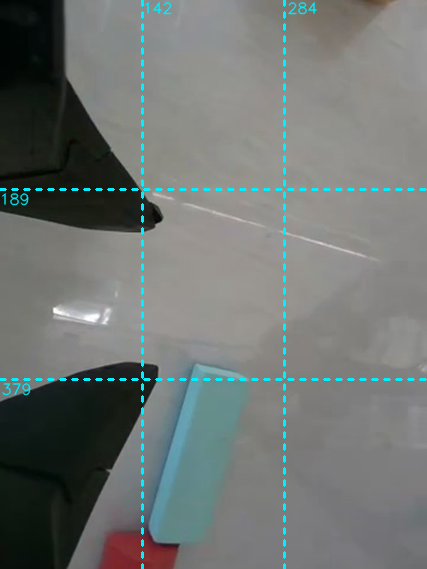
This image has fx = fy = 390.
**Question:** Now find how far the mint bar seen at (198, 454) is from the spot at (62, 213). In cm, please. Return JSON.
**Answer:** {"result_cm": 16.1}

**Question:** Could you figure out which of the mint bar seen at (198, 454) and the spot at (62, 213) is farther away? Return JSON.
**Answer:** {"result": "mint bar seen at (198, 454)"}

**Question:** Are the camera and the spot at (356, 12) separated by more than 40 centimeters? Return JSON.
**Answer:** {"result": false}

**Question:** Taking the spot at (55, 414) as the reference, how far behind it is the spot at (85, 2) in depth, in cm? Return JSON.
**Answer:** {"result_cm": 9.6}

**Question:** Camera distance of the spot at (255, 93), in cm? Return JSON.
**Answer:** {"result_cm": 21.3}

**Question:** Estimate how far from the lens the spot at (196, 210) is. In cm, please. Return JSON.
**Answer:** {"result_cm": 20.6}

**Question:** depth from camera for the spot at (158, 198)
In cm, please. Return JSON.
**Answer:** {"result_cm": 19.8}

